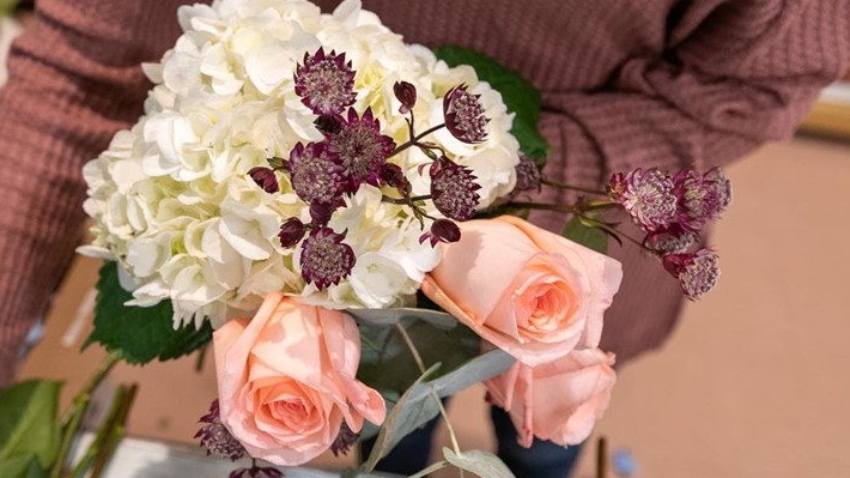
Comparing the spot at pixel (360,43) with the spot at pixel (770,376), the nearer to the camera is the spot at pixel (360,43).
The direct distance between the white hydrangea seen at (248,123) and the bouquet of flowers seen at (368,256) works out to 7 cm.
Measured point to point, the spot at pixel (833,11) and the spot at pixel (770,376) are 54 cm apart.
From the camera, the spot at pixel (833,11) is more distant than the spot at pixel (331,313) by 13 cm.
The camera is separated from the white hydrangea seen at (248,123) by 46 cm.
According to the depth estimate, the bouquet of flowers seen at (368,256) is 44 cm from the camera.
